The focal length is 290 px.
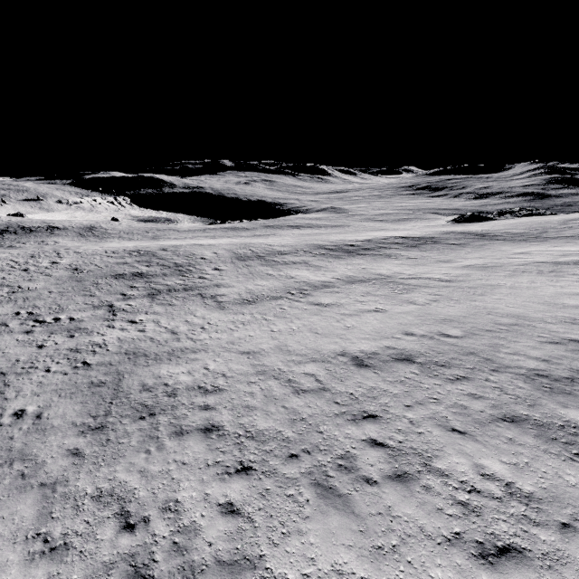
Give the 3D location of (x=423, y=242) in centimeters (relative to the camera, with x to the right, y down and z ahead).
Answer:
(1907, -661, 4109)

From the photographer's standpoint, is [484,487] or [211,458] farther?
[211,458]

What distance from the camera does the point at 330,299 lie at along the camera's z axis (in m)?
21.4

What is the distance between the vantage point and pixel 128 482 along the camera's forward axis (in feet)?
25.6

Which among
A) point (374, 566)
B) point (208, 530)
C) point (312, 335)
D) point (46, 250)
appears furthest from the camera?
point (46, 250)

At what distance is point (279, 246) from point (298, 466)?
3700 cm

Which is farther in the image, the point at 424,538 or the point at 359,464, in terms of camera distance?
the point at 359,464

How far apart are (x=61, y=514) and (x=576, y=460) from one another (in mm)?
12698

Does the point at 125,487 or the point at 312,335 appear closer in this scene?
the point at 125,487

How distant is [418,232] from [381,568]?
171 feet

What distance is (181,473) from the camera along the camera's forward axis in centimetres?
788

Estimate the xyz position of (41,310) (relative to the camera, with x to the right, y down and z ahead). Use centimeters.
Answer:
(-1897, 162, 2211)

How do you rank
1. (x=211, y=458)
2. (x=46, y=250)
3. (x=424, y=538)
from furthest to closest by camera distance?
(x=46, y=250) > (x=211, y=458) > (x=424, y=538)

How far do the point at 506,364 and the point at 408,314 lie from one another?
20.4 feet

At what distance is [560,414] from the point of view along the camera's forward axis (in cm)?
848

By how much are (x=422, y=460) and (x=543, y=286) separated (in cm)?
1907

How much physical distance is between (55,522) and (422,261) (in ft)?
109

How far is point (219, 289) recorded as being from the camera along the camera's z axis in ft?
83.7

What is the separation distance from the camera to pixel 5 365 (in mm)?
15172

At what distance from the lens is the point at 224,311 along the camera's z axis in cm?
2059

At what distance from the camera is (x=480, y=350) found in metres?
12.3

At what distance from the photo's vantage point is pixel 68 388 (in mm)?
12781

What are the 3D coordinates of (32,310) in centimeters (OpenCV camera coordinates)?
(-1967, 162, 2212)
